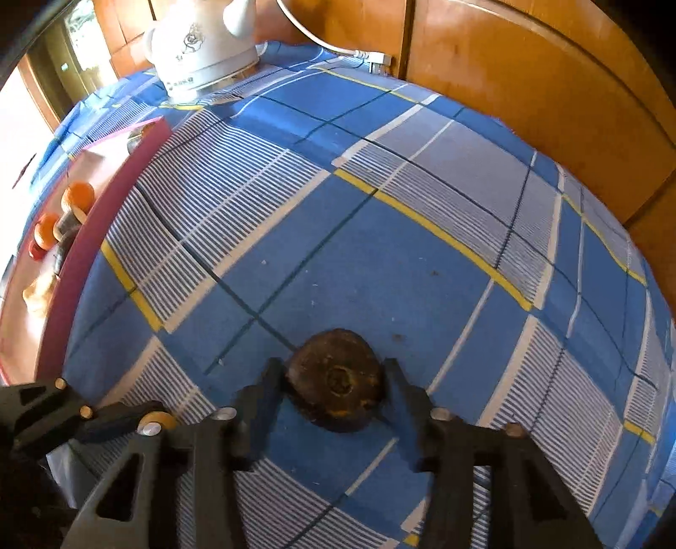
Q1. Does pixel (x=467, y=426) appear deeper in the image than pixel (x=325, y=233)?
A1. no

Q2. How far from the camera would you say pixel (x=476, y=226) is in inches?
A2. 6.0 in

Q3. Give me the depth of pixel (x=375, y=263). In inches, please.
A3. 5.7 in

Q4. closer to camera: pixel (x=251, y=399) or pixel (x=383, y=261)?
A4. pixel (x=251, y=399)

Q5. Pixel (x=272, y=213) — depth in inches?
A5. 6.1 in

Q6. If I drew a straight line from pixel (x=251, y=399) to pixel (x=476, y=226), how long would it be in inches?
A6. 6.5 in

